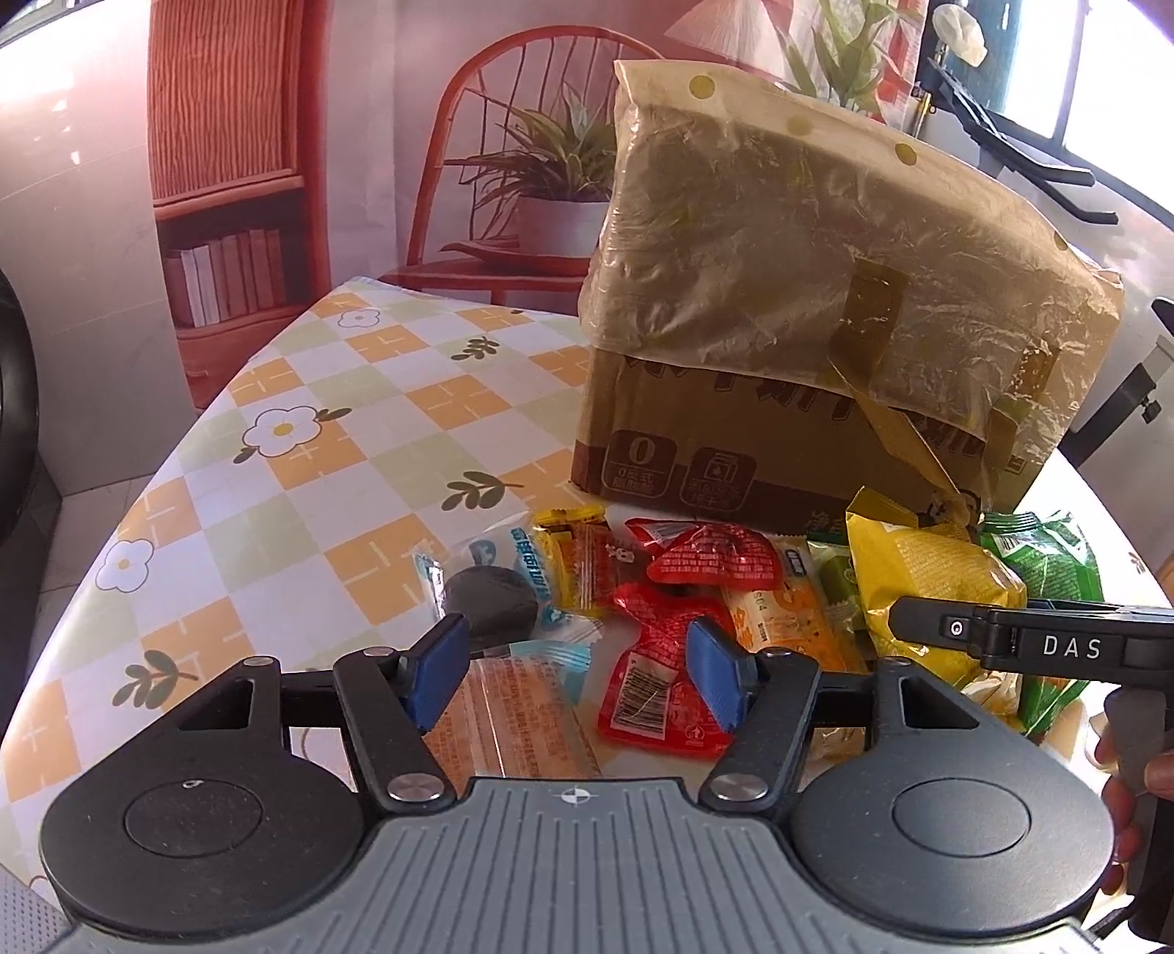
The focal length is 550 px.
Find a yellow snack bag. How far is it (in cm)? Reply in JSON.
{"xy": [899, 558], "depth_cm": 20.4}
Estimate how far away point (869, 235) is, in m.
0.192
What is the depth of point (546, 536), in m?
0.276
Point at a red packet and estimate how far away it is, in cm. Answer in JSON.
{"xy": [654, 707], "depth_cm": 22.3}
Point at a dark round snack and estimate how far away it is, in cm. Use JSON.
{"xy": [495, 597], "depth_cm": 22.4}
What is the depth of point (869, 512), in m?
0.222
